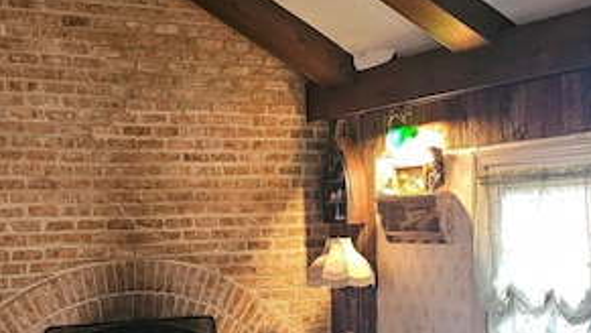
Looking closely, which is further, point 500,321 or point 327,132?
point 327,132

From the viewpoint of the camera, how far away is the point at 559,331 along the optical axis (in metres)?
4.27

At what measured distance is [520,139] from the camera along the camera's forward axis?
448 cm

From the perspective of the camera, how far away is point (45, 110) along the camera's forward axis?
476 centimetres

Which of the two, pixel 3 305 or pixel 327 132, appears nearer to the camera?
pixel 3 305

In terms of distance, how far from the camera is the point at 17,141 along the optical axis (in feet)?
15.3

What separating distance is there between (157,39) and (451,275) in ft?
7.69

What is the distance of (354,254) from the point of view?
5208mm

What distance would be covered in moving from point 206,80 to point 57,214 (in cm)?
136

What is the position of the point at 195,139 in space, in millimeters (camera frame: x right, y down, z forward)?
(-661, -183, 5315)

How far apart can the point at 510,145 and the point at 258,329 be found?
2032 millimetres

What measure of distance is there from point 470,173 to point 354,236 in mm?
1071

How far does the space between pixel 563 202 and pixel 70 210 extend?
2.75 metres

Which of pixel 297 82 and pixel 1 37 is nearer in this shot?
pixel 1 37

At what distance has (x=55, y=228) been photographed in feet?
15.6

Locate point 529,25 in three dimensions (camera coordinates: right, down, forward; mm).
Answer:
(1124, -687, 4258)

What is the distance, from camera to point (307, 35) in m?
5.22

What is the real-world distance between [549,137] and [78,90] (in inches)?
105

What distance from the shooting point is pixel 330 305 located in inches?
227

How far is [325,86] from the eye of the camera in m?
5.56

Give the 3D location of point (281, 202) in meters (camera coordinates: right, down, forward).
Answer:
(-0.11, 0.25, 5.61)
